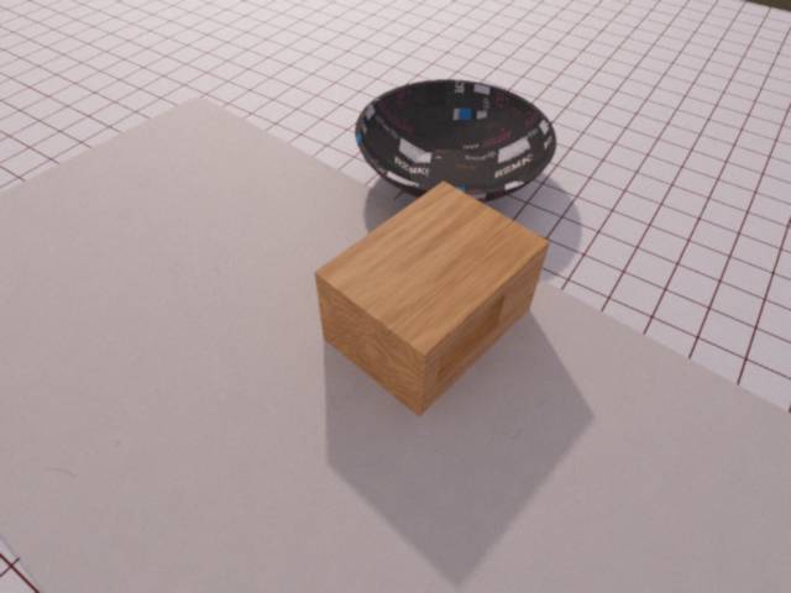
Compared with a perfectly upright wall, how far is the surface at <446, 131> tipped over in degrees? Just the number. 53
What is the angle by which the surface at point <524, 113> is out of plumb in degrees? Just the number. 28
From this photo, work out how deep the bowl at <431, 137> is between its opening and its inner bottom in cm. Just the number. 3.4
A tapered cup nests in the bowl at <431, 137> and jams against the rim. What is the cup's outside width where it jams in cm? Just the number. 12.3
